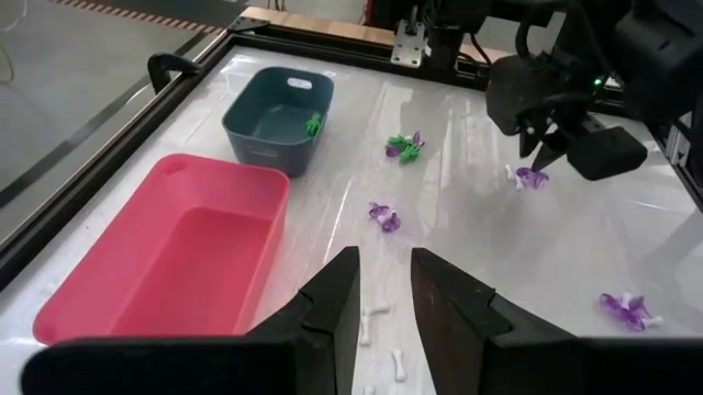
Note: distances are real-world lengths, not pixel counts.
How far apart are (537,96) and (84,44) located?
8.957 ft

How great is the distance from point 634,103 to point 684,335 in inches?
9.26

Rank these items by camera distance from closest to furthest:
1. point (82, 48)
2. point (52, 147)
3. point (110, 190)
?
point (110, 190)
point (52, 147)
point (82, 48)

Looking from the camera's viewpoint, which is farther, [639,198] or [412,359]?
[639,198]

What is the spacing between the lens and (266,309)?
12.38 inches

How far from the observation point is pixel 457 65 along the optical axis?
0.612 metres

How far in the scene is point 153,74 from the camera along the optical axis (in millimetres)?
529

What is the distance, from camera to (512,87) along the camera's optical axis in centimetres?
34.5

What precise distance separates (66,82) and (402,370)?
2.395 m

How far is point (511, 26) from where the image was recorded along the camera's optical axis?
85.1 cm

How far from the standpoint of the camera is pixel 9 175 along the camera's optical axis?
1.452 metres

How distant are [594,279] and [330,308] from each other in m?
0.400

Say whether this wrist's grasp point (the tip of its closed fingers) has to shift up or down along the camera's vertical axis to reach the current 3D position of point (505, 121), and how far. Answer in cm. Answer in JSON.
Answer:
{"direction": "up", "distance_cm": 9.7}

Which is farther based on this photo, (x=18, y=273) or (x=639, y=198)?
(x=639, y=198)

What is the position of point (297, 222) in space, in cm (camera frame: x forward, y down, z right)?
(38.3, 2.3, -6.2)

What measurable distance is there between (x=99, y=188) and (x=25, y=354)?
176 mm

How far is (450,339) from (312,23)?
72.0cm

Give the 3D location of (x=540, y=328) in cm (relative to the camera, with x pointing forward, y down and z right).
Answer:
(6.1, 2.2, 3.2)

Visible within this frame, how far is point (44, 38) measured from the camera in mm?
2167

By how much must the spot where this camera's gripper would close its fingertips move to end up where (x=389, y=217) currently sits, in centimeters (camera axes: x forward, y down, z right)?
(28.7, 0.0, 2.8)

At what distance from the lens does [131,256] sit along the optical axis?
0.994 ft

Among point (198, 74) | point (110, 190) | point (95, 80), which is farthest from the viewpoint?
point (95, 80)

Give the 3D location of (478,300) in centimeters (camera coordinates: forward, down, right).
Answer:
(7.1, 2.0, 2.5)

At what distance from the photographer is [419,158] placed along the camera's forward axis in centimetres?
47.1

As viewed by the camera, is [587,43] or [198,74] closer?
[587,43]

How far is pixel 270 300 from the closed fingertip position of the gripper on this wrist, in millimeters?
239

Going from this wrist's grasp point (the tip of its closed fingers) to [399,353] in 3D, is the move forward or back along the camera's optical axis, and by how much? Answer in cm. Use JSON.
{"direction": "forward", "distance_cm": 18.9}
